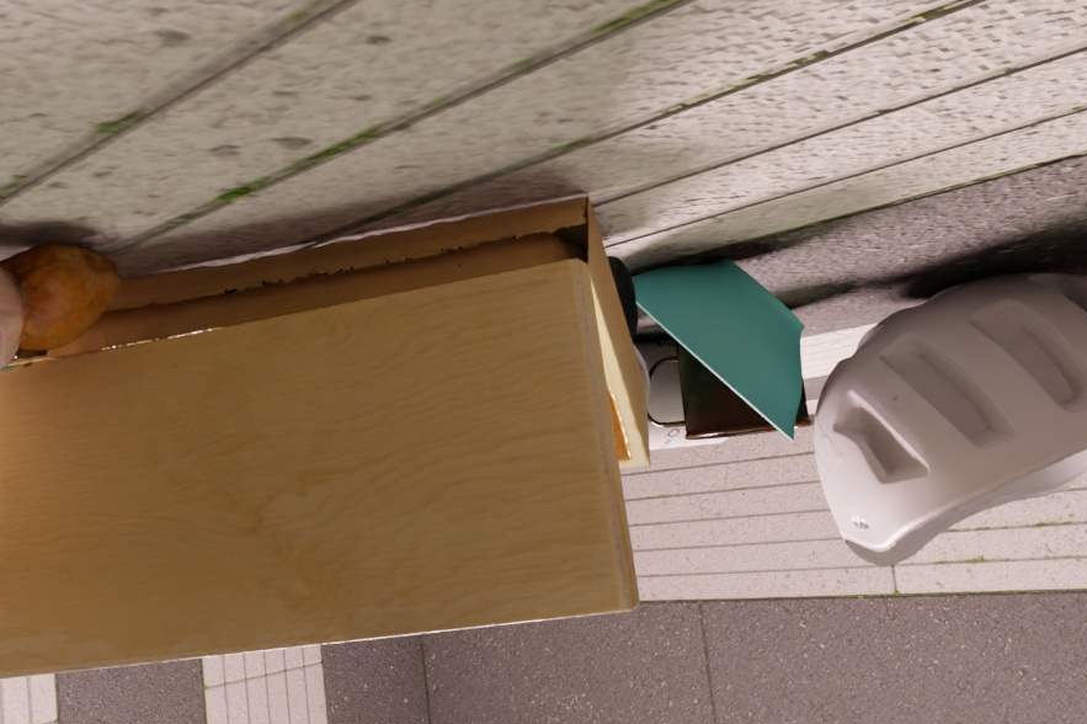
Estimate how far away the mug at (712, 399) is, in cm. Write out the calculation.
Opposite edges: (645, 369), (811, 423)
Real size ≈ 12.1 cm
Apparent size = √((811 − 645)² + (423 − 369)²) = 175 px
Focal length ≈ 1130 px
Depth = focal length × real size / apparent size = 1130 × 12.1 / 175 = 78.1 cm
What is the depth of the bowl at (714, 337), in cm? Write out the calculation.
Opposite edges: (633, 276), (799, 416)
Real size ≈ 11.0 cm
Apparent size = √((799 − 633)² + (416 − 276)²) = 217 px
Depth = focal length × real size / apparent size = 1130 × 11.0 / 217 = 57.3 cm
